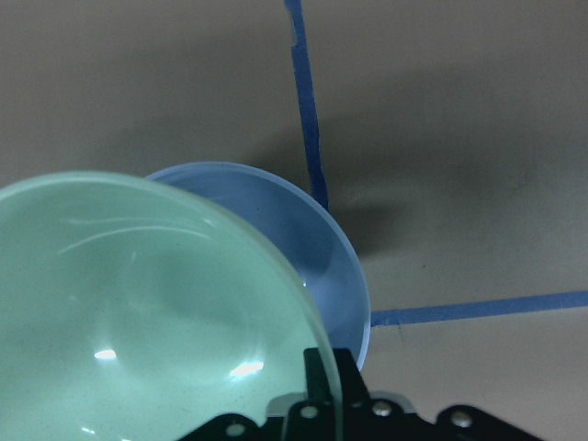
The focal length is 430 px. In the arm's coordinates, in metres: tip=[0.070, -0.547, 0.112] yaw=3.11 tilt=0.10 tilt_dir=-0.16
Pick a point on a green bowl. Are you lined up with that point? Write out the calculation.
Green bowl: at (156, 317)
Spot straight below the gripper: (334, 313)
Gap right in the image: about -0.080 m
Gap up in the image: about 0.011 m
Image right, in the arm's axes = (cos(yaw), sin(yaw)) = (cos(3.11), sin(3.11)) = (-1.000, 0.032)
Image up, in the arm's axes = (-sin(yaw), cos(yaw)) = (-0.032, -1.000)
Move = gap right * image right + gap up * image up = -0.080 * (-1.000, 0.032) + 0.011 * (-0.032, -1.000) = (0.080, -0.014) m
New position = tip + move = (0.070, -0.547) + (0.080, -0.014) = (0.150, -0.561) m
Distance to move = sqrt(0.080^2 + (-0.014)^2) = 0.081 m
Lined up (within 0.02 m)? 0.081 >= 0.02, so no
